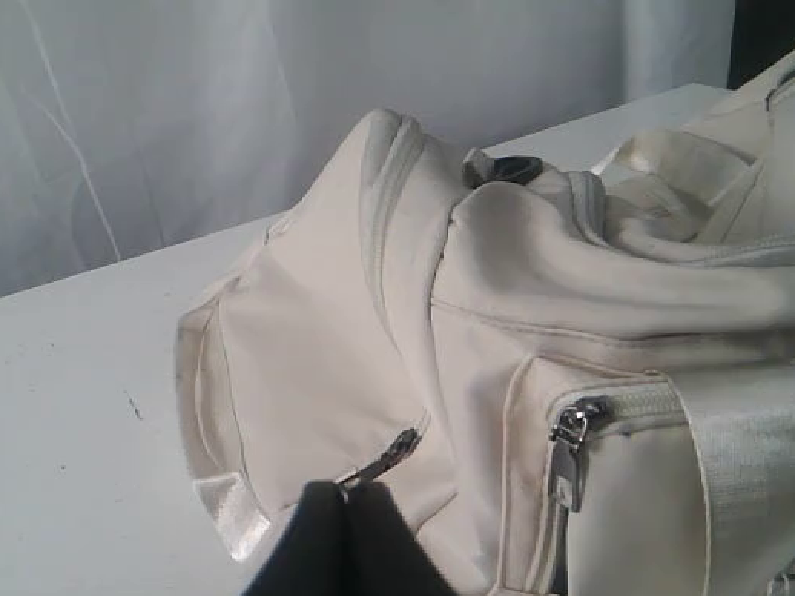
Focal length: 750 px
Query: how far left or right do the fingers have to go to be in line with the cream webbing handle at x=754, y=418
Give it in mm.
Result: Right 108 mm
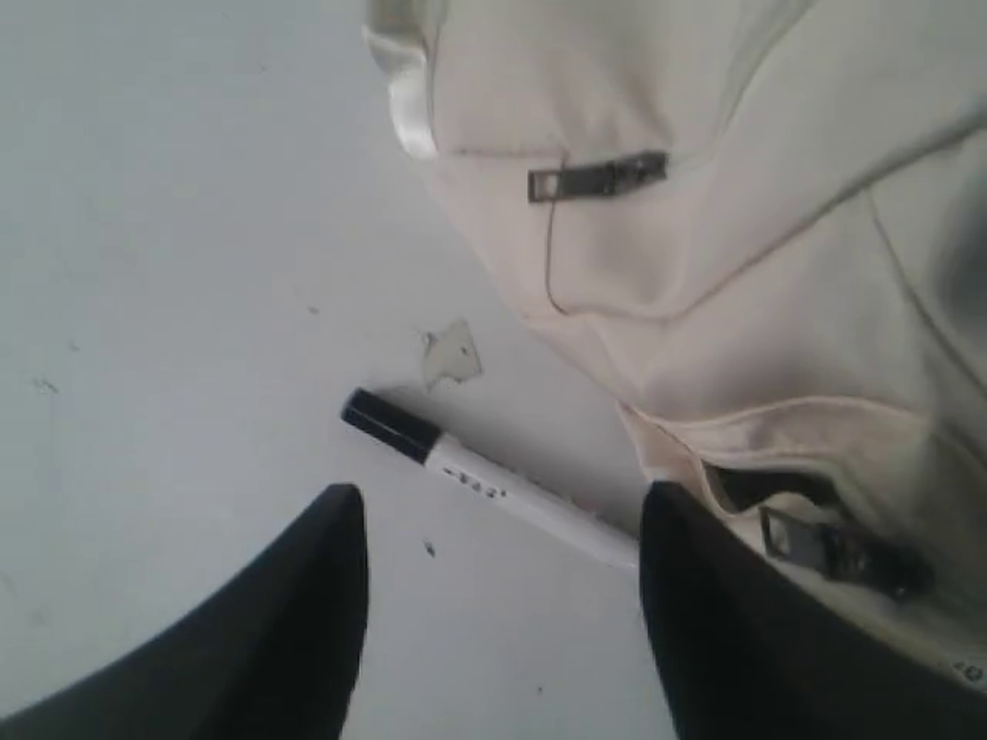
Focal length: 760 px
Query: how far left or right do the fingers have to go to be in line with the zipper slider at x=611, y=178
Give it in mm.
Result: Right 32 mm
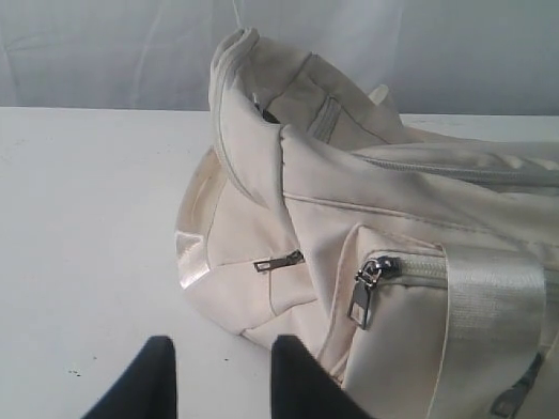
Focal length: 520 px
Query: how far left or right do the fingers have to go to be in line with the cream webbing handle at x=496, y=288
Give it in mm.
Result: Right 113 mm
